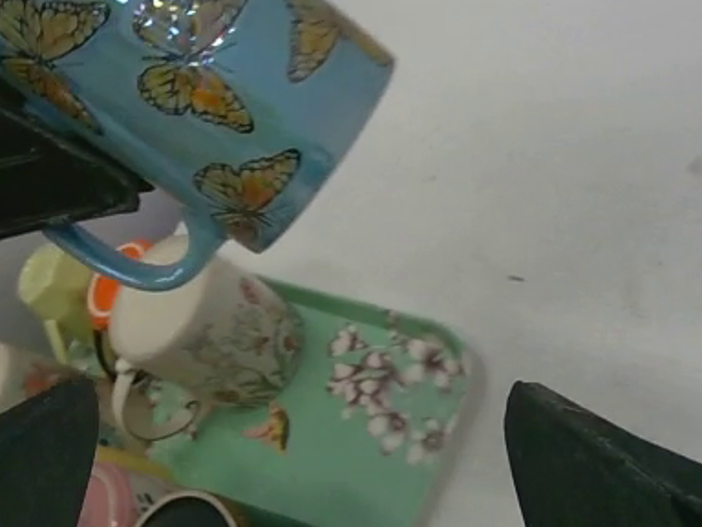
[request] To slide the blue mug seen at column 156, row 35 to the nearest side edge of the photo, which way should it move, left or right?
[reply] left
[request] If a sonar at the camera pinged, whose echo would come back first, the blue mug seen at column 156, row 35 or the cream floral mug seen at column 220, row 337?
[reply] the blue mug
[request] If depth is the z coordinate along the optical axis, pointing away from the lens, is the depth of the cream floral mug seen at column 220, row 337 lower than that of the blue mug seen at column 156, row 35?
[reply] no
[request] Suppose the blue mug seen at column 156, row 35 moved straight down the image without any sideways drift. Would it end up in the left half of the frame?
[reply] yes
